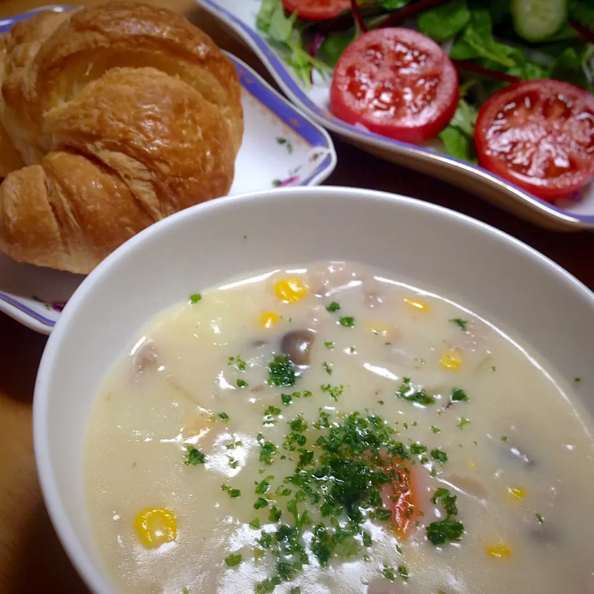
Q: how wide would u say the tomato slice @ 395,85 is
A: 4.9 centimeters, roughly.
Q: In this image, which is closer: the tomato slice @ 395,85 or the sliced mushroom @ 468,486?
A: The sliced mushroom is nearer the lens.
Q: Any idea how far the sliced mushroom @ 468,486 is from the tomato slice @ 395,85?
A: Around 18.4 centimeters.
